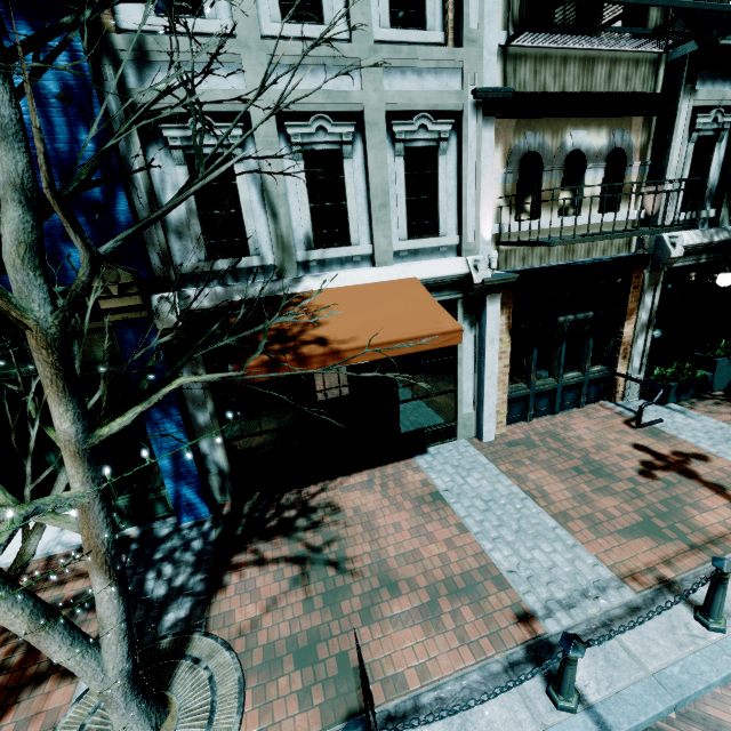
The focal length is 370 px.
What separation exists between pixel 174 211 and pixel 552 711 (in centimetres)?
722

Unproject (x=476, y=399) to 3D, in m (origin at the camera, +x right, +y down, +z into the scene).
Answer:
(2.30, 0.70, 7.55)

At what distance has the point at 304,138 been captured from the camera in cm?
530

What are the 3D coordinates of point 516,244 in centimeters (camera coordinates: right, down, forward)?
(261, -208, 631)

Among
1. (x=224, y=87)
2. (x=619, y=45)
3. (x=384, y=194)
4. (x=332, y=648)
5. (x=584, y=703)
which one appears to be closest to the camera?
(x=584, y=703)

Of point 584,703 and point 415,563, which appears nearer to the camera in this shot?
point 584,703

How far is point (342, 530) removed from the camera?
18.8 feet

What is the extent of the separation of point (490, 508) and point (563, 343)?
13.4 feet

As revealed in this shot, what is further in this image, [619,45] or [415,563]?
[619,45]

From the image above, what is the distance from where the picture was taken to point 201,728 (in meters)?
3.51

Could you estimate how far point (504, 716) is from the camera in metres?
3.41

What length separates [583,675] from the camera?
12.0 ft

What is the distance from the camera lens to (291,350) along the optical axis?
4.50 meters

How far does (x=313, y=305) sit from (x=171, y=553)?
14.2 ft

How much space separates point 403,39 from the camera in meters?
5.55

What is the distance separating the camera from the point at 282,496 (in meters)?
6.61

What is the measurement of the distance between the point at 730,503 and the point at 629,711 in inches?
158

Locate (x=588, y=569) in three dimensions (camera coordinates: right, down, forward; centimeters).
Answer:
(289, 264, 473)

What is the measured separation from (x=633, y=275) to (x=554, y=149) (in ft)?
10.4

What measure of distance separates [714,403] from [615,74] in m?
7.22

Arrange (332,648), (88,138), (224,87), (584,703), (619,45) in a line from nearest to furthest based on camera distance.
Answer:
(88,138)
(584,703)
(332,648)
(224,87)
(619,45)

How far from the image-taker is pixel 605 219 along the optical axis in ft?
24.0

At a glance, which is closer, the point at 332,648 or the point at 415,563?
the point at 332,648
